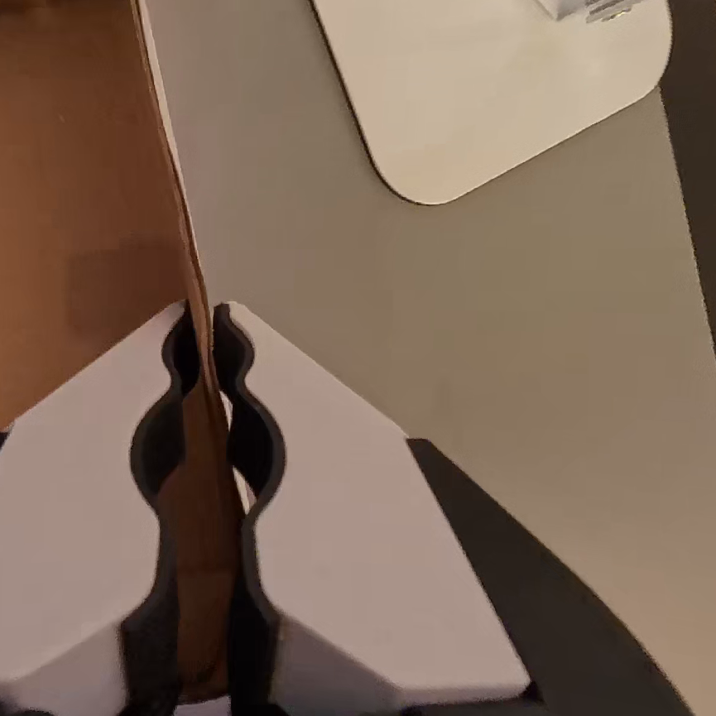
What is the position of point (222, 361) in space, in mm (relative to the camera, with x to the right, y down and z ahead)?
(-27, 1, 121)

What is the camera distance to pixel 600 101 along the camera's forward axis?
1.080ft

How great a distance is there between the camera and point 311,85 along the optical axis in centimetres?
25.6

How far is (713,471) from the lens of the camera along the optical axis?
1.310ft

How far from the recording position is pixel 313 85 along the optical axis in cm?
25.6

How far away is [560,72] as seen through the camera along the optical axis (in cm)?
31.6

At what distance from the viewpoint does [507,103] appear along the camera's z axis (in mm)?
302

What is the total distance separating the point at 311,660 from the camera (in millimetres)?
68

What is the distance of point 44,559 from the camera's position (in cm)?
6.9

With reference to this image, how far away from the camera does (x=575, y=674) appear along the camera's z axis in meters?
0.071

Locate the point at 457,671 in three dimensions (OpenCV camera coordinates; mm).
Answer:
(8, 31, 68)
